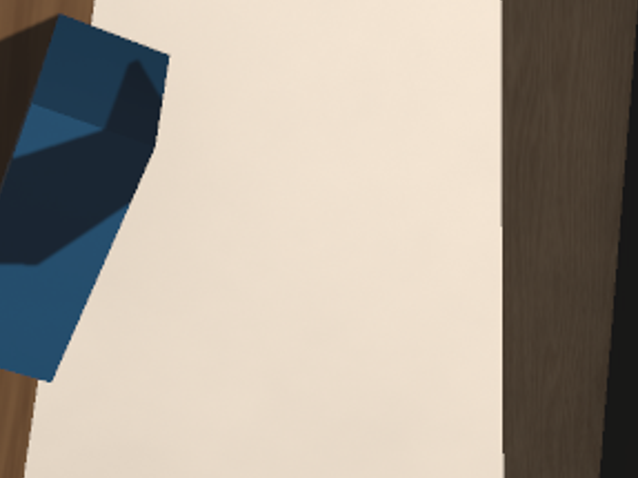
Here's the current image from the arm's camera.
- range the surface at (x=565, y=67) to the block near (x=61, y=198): 35.3 in
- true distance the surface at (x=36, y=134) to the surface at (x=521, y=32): 34.4 in
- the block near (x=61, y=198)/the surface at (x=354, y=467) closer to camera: the block near (x=61, y=198)
